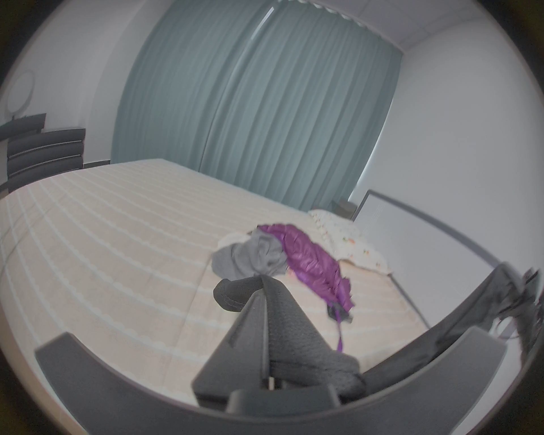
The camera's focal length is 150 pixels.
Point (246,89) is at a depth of 115.8 centimeters.
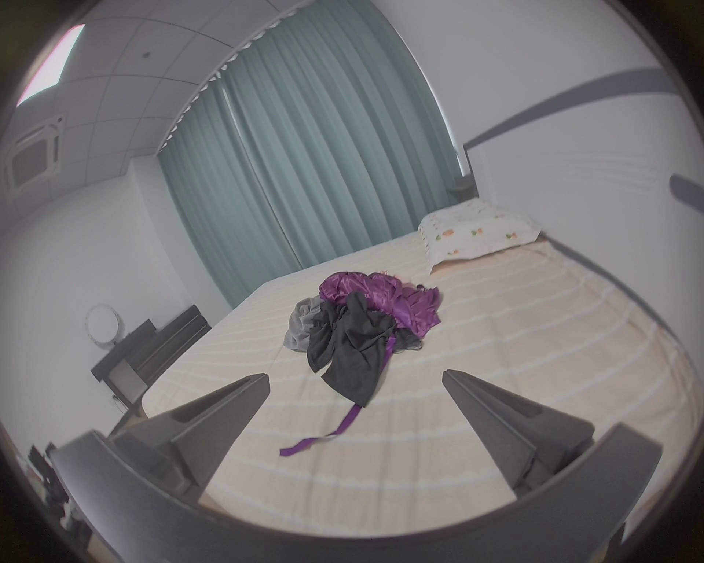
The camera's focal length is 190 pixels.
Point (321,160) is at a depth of 143.1 centimeters.
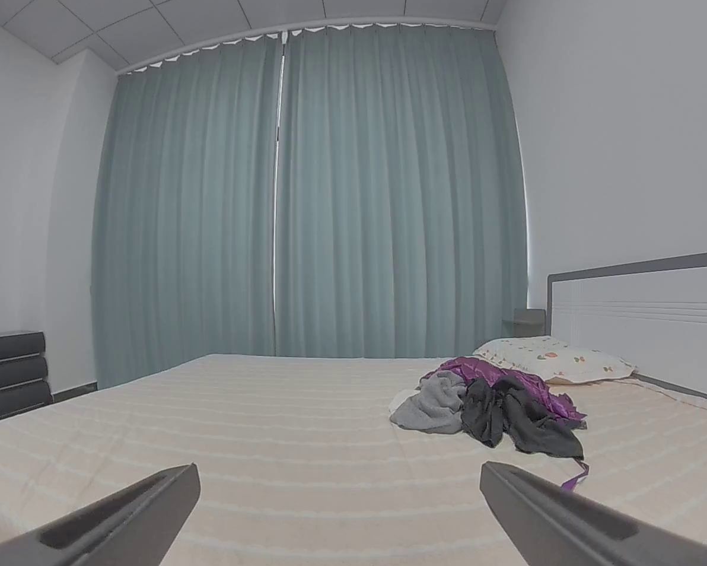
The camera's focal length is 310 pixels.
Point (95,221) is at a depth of 205.8 centimeters.
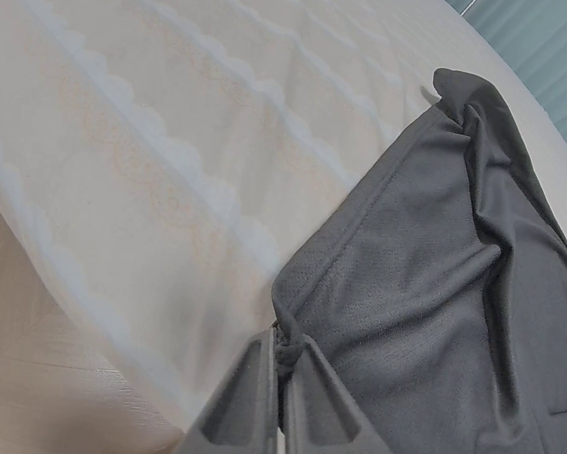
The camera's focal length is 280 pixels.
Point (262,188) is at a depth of 14.3 centimeters.
